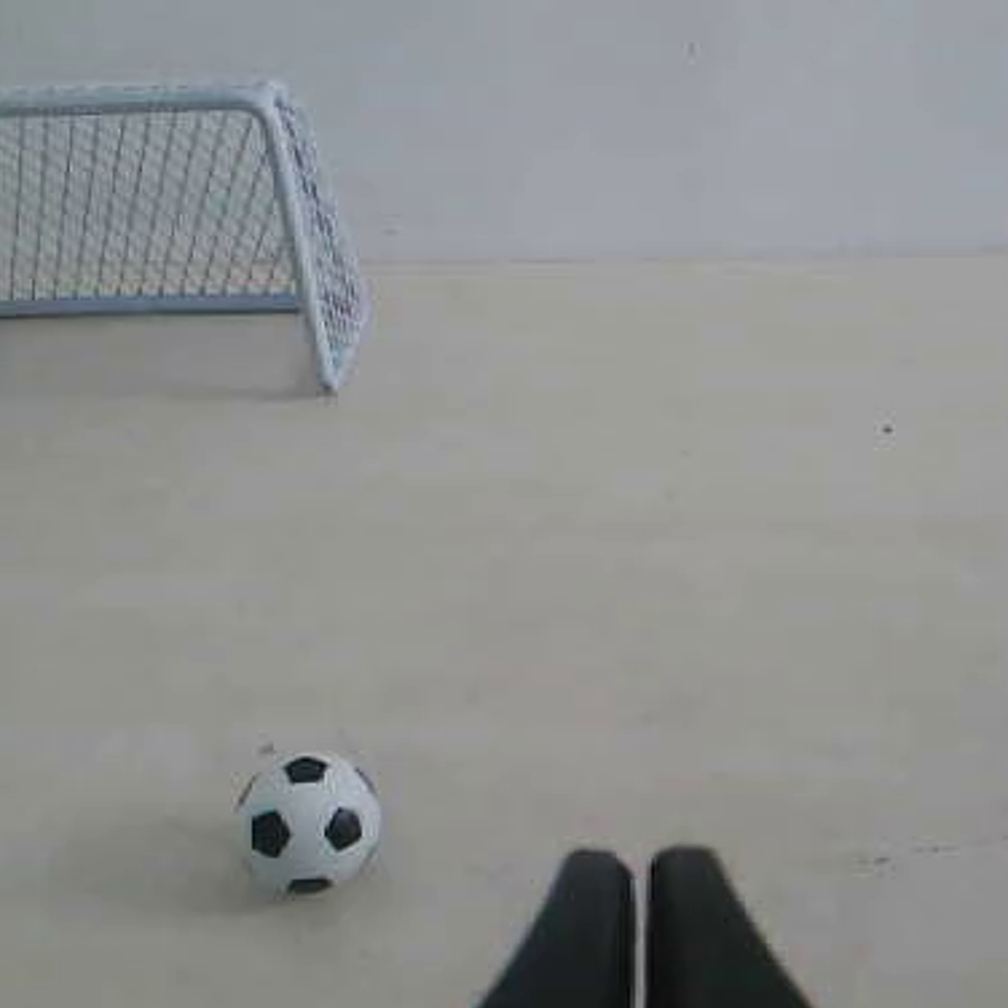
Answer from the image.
### how wide would u say the soccer ball at 306,819 is
Approximately 3.4 cm.

### Depth estimate for the goal at 100,229, please.
Approximately 66.4 cm.

